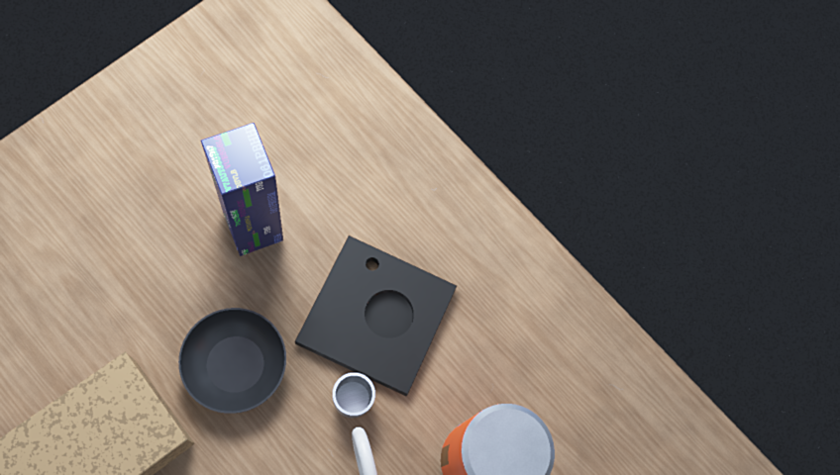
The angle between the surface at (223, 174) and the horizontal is 0 degrees.
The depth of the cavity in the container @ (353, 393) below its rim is 30 mm.
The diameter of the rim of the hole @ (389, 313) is 41 mm.
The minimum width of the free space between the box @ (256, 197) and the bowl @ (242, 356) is 50 mm.
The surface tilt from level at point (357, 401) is 0 degrees.
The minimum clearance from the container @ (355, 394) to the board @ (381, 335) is 5 mm.
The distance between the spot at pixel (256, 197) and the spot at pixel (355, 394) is 191 mm.
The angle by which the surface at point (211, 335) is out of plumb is 52 degrees.
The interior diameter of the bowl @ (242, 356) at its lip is 82 mm.
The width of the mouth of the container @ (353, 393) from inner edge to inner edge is 29 mm.
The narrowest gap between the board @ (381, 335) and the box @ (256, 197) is 49 mm.
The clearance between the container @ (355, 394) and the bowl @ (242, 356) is 41 mm.
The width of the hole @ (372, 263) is 12 mm.
